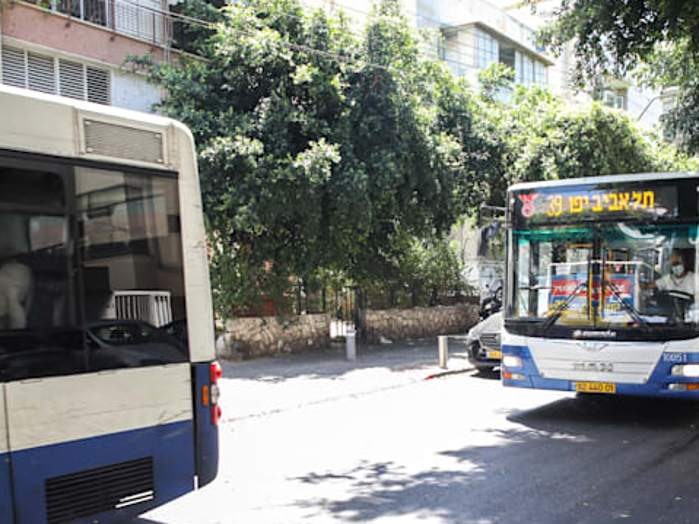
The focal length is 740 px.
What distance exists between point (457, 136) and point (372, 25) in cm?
444

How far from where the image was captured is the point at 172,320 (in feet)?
16.7

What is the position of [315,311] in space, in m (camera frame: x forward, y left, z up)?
(17.95, 0.78, -1.19)

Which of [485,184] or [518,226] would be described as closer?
[518,226]

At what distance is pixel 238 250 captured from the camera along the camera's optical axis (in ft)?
53.9

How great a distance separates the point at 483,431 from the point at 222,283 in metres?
8.49

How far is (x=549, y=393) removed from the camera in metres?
11.1

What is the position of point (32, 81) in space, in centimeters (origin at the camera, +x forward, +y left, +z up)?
(1662, 669, 385)

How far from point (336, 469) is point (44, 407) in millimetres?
3374

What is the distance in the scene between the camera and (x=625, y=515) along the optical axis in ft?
17.8

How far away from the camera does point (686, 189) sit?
8.31 meters

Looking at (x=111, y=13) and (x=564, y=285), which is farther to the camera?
(x=111, y=13)

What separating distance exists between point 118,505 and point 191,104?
11.5m

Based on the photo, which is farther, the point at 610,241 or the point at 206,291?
the point at 610,241

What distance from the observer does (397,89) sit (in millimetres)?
16596

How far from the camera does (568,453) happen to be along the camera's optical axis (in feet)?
24.4

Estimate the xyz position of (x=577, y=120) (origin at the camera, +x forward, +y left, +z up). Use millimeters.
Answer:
(20083, -6307, 3928)

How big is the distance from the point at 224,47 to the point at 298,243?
4.35 meters

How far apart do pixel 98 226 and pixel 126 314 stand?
0.57 metres

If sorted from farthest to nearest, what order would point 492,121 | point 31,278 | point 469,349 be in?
point 492,121 → point 469,349 → point 31,278

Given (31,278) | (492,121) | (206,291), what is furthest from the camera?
(492,121)

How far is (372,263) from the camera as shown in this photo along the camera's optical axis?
1855 centimetres

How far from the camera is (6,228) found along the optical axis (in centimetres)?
432
